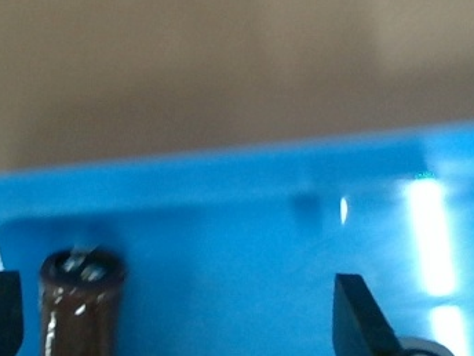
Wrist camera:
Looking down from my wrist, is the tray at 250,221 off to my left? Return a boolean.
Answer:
false
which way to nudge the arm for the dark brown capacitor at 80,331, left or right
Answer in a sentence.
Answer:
The dark brown capacitor at 80,331 is positioned to the gripper's left.
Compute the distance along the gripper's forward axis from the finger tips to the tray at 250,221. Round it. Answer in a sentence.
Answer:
Depth-wise, along the approach, the tray at 250,221 lies in front of the fingers by 1 in.
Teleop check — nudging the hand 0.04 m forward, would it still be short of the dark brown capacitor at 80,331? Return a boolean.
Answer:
false
